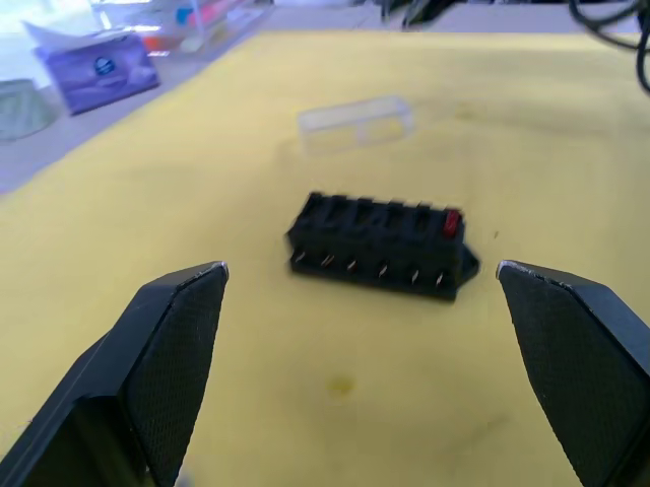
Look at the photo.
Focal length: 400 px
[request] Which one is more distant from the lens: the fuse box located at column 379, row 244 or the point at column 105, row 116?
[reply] the point at column 105, row 116
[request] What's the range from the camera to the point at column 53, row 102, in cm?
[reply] ~48.0 centimeters
